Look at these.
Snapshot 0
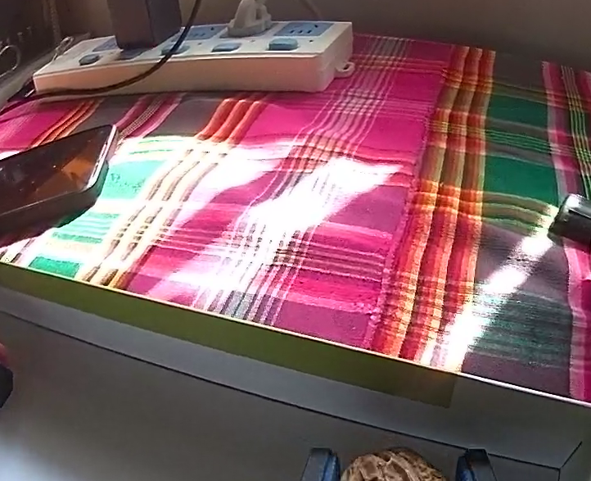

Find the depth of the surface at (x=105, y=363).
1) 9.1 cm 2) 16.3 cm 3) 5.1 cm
2) 16.3 cm

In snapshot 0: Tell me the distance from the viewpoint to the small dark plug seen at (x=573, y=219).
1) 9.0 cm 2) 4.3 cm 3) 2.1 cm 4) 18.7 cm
4) 18.7 cm

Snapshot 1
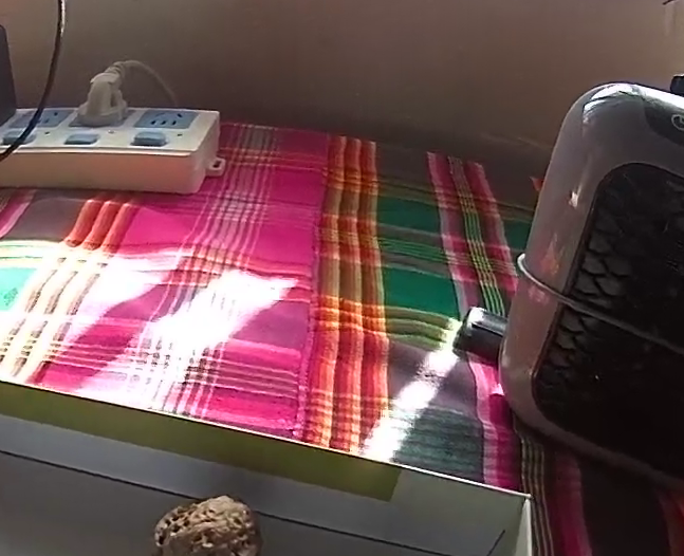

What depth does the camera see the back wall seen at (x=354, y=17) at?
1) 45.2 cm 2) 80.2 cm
1) 45.2 cm

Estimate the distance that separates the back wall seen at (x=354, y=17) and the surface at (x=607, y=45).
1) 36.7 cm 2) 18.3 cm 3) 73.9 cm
2) 18.3 cm

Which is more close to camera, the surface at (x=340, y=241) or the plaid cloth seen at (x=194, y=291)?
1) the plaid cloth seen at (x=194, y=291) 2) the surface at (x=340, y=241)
1) the plaid cloth seen at (x=194, y=291)

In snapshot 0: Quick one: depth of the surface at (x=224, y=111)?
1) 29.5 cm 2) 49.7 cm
1) 29.5 cm

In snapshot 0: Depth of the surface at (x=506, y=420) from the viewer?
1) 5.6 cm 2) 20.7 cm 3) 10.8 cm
3) 10.8 cm

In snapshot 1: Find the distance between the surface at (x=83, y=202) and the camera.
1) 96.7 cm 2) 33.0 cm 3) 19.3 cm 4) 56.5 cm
2) 33.0 cm

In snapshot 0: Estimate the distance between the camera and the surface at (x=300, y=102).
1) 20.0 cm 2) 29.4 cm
2) 29.4 cm

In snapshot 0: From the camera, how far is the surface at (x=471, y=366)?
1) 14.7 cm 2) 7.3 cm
1) 14.7 cm

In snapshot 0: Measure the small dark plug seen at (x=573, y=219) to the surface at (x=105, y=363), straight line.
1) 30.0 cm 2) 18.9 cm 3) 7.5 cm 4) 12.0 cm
2) 18.9 cm

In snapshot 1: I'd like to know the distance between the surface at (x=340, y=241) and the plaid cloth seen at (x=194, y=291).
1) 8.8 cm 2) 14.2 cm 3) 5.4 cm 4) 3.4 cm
1) 8.8 cm

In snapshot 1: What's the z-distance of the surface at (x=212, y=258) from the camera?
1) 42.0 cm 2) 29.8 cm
2) 29.8 cm

